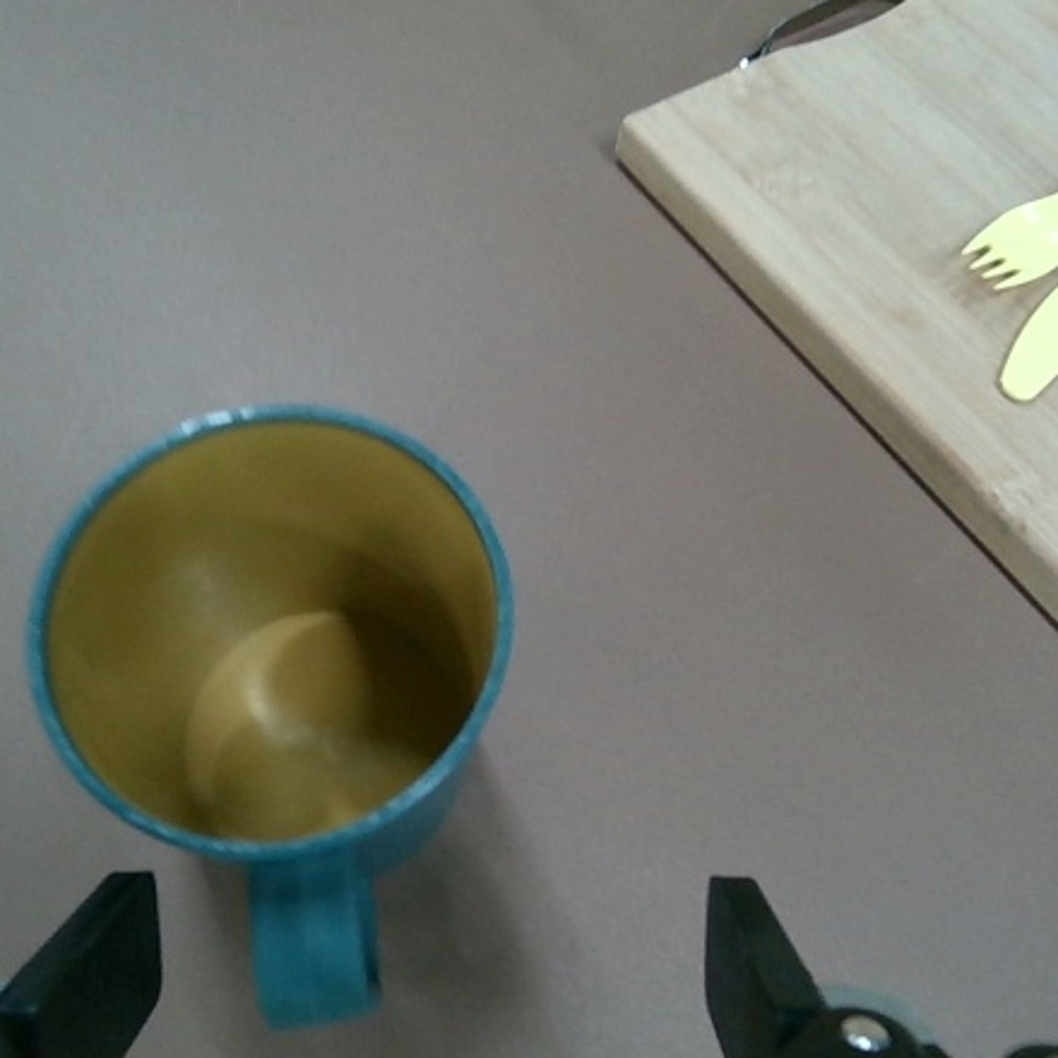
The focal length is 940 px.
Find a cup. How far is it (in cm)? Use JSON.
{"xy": [272, 614], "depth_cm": 24.1}
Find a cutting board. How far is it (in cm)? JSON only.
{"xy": [833, 169], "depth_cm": 33.2}
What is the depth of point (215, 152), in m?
0.337
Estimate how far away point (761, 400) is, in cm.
30.8
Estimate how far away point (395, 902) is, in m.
0.235
